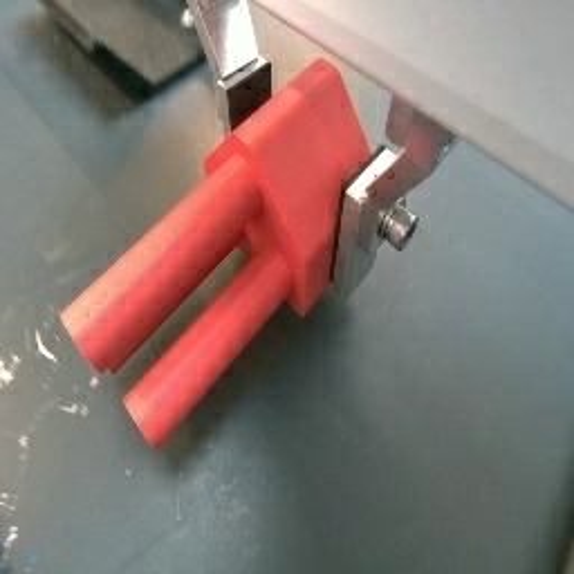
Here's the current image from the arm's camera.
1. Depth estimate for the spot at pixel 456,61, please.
63 mm
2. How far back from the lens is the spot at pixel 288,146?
119 mm
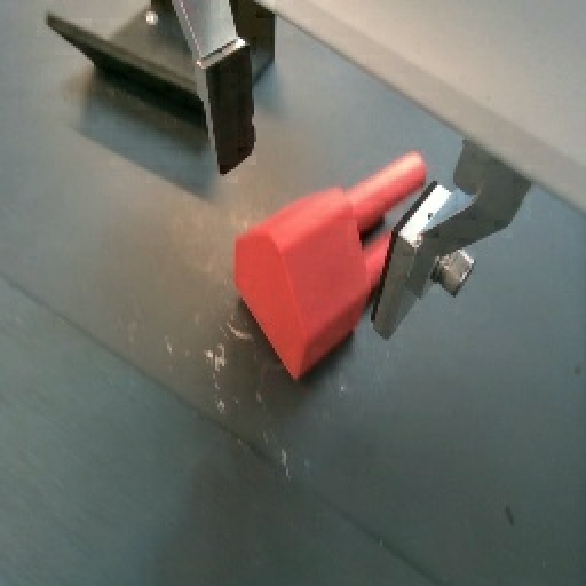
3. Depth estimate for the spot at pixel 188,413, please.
150 mm
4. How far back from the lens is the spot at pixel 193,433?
142 mm
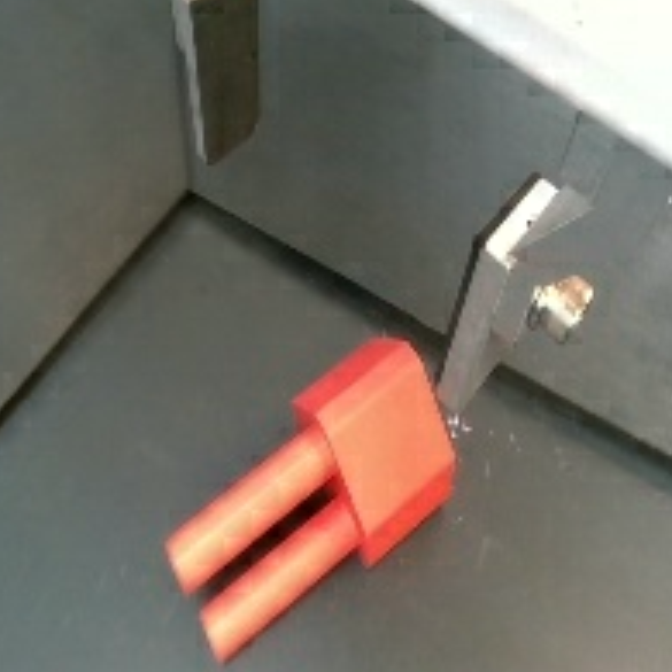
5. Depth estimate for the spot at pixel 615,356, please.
234 mm
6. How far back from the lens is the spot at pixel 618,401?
233 mm
